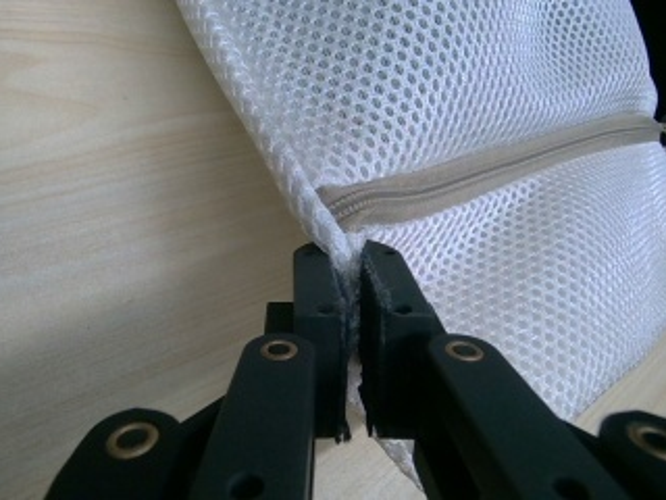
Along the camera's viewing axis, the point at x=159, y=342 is 13 cm out.
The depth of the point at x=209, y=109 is 17 cm.
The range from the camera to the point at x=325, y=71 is 14 cm.
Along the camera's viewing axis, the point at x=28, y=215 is 12 cm out.
